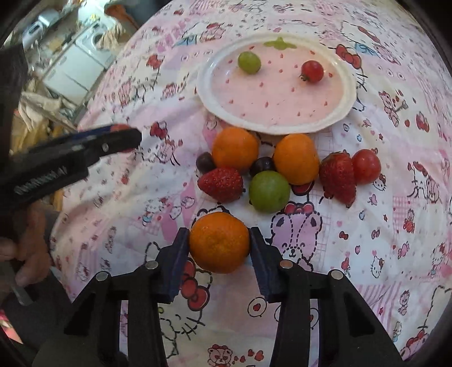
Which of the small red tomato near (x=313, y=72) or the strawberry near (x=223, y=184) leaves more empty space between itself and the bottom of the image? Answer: The small red tomato
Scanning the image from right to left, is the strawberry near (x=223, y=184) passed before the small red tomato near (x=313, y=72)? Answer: No
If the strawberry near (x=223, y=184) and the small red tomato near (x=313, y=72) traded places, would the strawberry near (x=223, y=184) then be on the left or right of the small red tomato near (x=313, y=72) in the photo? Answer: Right
